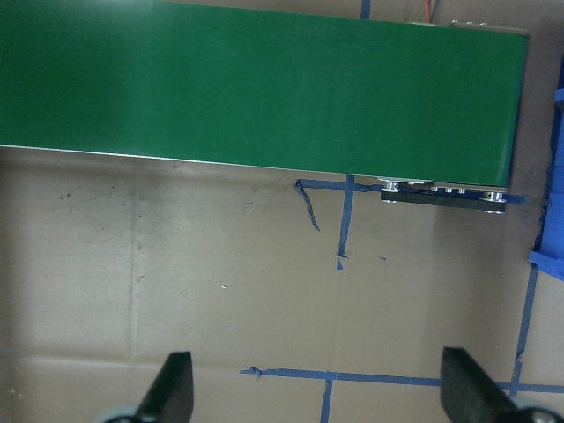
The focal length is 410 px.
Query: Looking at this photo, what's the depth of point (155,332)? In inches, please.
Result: 19.9 in
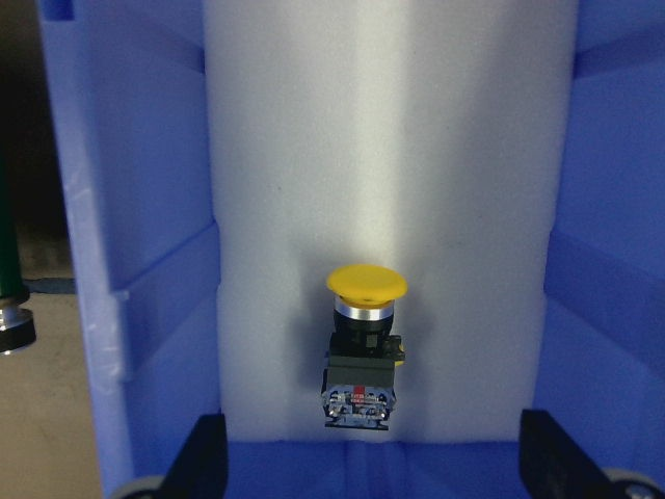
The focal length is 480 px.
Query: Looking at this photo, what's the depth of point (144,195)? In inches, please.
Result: 6.5 in
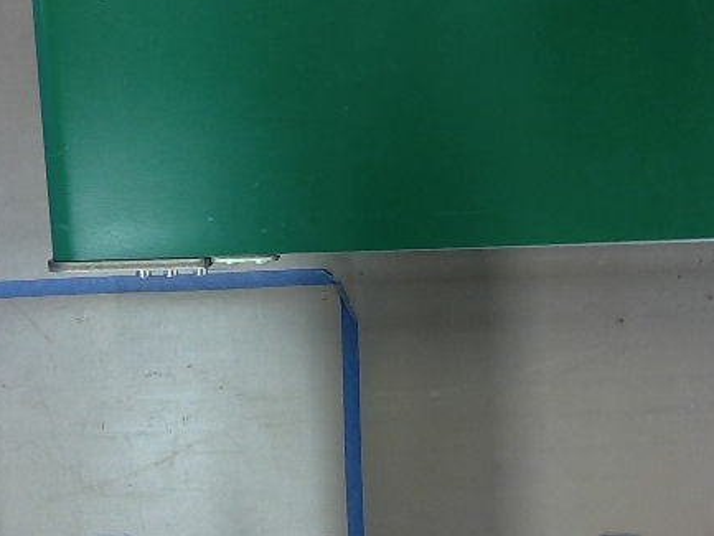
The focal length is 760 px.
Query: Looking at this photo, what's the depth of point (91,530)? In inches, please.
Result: 18.1 in
